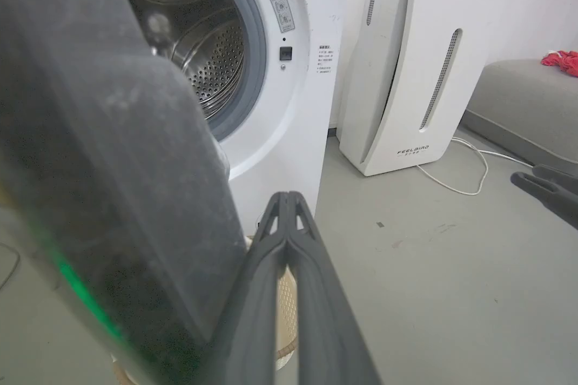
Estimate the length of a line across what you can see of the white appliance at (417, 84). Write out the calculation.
Real size ~ 41.6 cm
Endpoints: (349, 72), (470, 94)
Size in the image = sqrt((470 - 349)**2 + (94 - 72)**2) = 123 px
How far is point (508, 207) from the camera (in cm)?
88.8
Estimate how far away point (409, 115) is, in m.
0.843
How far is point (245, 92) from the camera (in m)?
0.467
